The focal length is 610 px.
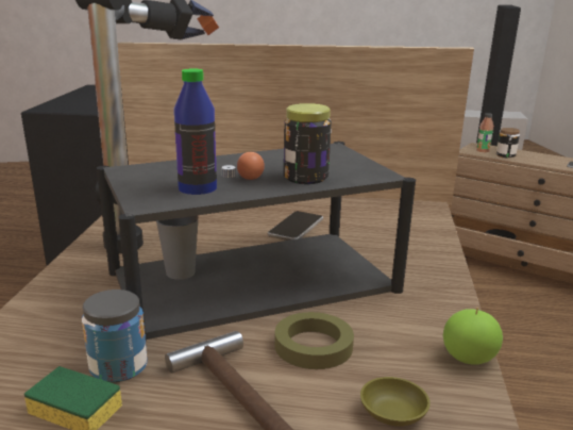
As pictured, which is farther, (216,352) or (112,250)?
(112,250)

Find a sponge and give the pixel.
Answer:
[73,400]

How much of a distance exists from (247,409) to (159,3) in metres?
1.023

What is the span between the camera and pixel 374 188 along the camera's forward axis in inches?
37.23

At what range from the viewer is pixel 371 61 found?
4.434ft

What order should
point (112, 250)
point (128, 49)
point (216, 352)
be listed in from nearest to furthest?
1. point (216, 352)
2. point (112, 250)
3. point (128, 49)

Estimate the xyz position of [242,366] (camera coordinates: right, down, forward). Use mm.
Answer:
(-60, 209, 824)

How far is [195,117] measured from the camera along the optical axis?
844 millimetres

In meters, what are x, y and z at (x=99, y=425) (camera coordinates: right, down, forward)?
(-0.223, 0.250, 0.698)

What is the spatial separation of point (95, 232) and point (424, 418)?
791 millimetres

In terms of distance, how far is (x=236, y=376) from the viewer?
30.03 inches

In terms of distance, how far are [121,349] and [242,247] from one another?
1.418 ft

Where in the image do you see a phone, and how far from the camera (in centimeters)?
(295, 226), 127.3 centimeters

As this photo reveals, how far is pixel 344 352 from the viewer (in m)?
0.834

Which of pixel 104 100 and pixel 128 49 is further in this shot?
pixel 128 49

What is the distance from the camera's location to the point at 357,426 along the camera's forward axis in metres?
0.720

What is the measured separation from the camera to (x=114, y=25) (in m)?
1.033

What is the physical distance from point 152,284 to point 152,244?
7.73 inches

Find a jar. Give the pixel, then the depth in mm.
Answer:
[306, 143], 906 mm

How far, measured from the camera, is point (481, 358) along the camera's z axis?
814 millimetres
